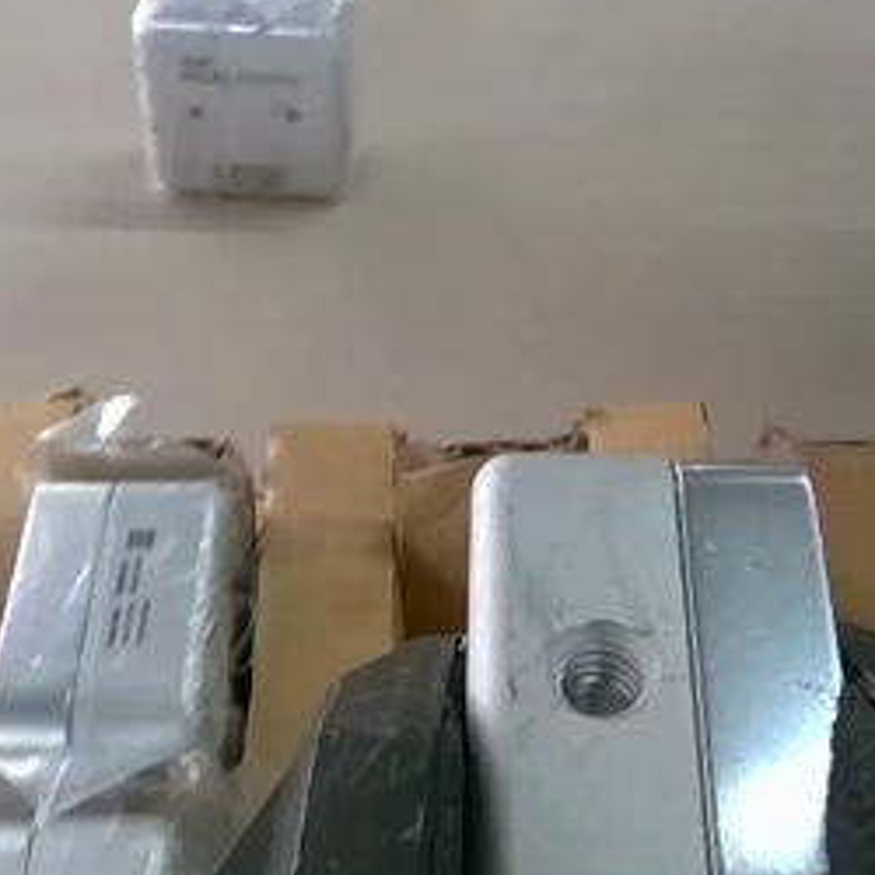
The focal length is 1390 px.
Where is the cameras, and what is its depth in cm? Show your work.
Pixel: (642, 782)
Edges: (473, 813), (837, 808)
Apparent size = √((837 - 473)² + (813 - 808)²) = 364 px
Actual size ≈ 2.0 cm
Depth = focal length × actual size / apparent size = 1390 × 2.0 / 364 = 7.6 cm
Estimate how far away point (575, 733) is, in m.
0.077
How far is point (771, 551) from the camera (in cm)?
8.5
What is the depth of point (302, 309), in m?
0.262
